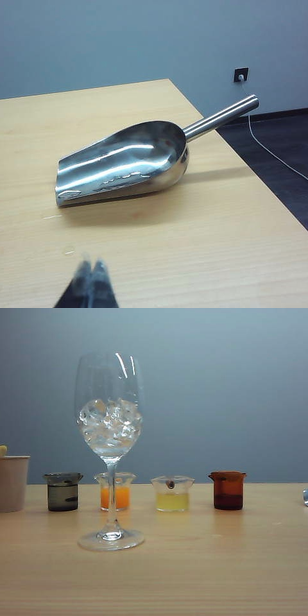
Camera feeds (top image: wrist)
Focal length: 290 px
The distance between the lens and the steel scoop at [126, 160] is 0.37 meters.
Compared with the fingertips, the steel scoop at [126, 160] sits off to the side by 0.01 meters right.
